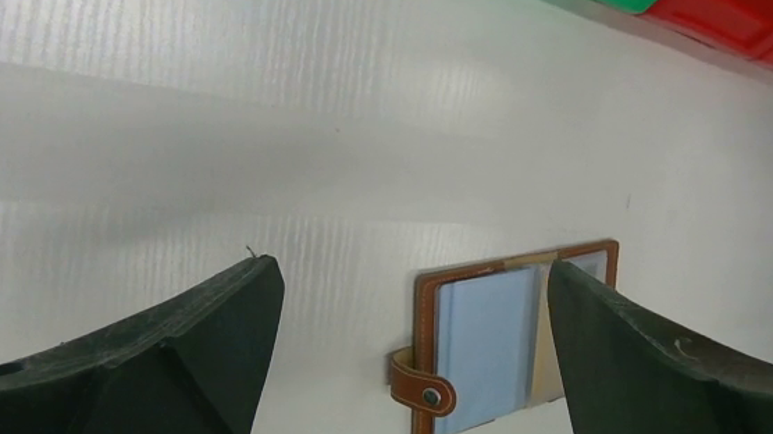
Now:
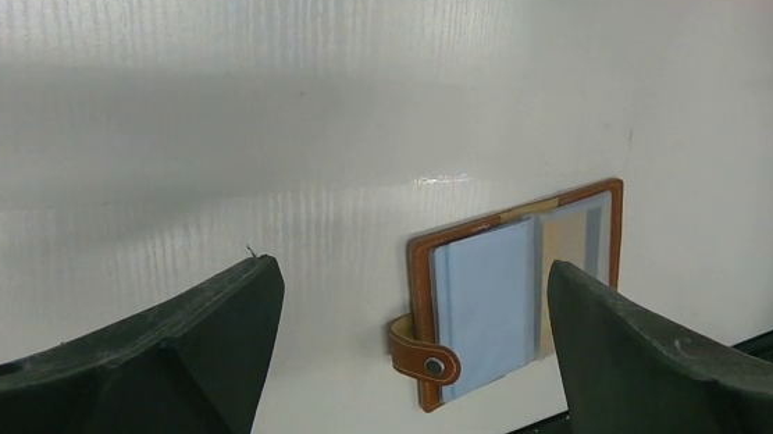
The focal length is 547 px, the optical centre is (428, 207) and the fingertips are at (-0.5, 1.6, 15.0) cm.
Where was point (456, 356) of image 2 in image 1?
[453, 388]
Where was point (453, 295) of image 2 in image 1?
[455, 331]
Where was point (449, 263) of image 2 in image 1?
[453, 300]
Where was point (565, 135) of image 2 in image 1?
[566, 194]
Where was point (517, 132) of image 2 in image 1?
[523, 186]
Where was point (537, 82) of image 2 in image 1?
[542, 141]
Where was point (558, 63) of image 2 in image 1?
[561, 125]
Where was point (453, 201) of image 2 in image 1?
[461, 243]
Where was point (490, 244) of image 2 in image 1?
[493, 286]
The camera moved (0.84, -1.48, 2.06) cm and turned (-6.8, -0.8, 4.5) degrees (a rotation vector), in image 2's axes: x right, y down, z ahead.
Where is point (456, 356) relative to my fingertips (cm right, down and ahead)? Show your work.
Match in image 1: (453, 388)
Lens distortion: small
Without the rotation = (453, 388) rotated by (6.8, 0.8, -4.5) degrees = (471, 316)
Parallax in y = 316 - 356 = -40 px
Pixels from centre = 316 - 207 = 109 px
Depth = (focal length * move down - pixels from centre * move ahead) / parallax = (547 * (-1.48) - 109 * 2.06) / (-40) = (-809.56 - 224.54) / (-40) = -1034.1 / (-40) = 25.9 cm
Right of the camera = (x - centre x) * depth / focal length = (456 - 428) * 25.9 / 547 = 1.3 cm
Down from the camera = (y - centre y) * depth / focal length = (356 - 207) * 25.9 / 547 = 7.1 cm
Offset = (right, down, depth) - fingertips = (1.3, 7.1, 25.9) - (-0.5, 1.6, 15.0) = (1.8, 5.5, 10.9) cm
If I closed now, would that point be between the fingertips? no
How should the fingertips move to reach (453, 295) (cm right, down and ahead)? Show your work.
Match in image 1: (455, 331)
Lens distortion: small
Without the rotation = (455, 331) rotated by (6.8, 0.8, -4.5) degrees = (469, 262)
Parallax in y = 262 - 295 = -33 px
Pixels from centre = 262 - 207 = 55 px
Depth = (focal length * move down - pixels from centre * move ahead) / parallax = (547 * (-1.48) - 55 * 2.06) / (-33) = (-809.56 - 113.3) / (-33) = -922.86 / (-33) = 28.0 cm
Right of the camera = (x - centre x) * depth / focal length = (453 - 428) * 28.0 / 547 = 1.3 cm
Down from the camera = (y - centre y) * depth / focal length = (295 - 207) * 28.0 / 547 = 4.5 cm
Offset = (right, down, depth) - fingertips = (1.3, 4.5, 28.0) - (-0.5, 1.6, 15.0) = (1.8, 2.9, 13.0) cm
If I closed now, would that point be between the fingertips? no
